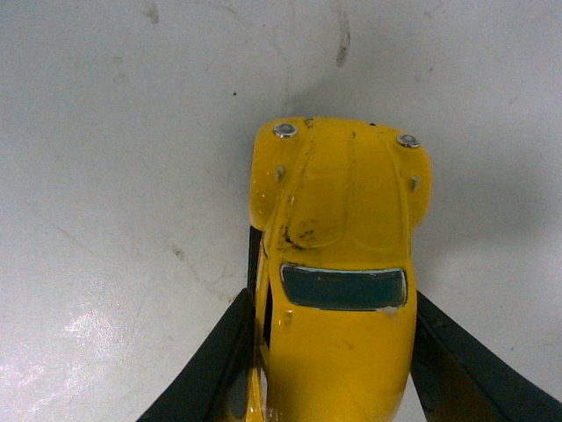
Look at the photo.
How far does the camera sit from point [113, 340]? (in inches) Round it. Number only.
4

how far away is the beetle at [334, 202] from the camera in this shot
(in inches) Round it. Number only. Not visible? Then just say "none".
3

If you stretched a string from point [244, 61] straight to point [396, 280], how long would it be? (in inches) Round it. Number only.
3

